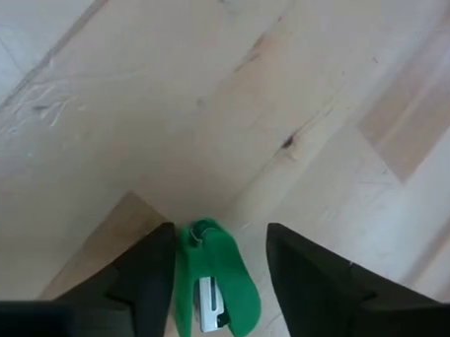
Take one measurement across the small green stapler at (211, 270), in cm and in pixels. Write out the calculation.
Real size ≈ 3.5 cm
Endpoints: (204, 218), (220, 328)
Size in pixels = √((220 - 204)² + (328 - 218)²) = 111 px
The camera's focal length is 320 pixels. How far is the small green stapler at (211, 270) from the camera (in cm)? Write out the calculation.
Distance from the camera = focal length × real size / size in pixels = 320 × 3.5 / 111 = 10.1 cm
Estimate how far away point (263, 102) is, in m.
0.11
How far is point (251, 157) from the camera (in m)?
0.11
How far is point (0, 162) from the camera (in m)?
0.09
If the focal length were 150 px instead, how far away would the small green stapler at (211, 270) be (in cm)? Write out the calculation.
Distance from the camera = focal length × real size / size in pixels = 150 × 3.5 / 111 = 4.7 cm
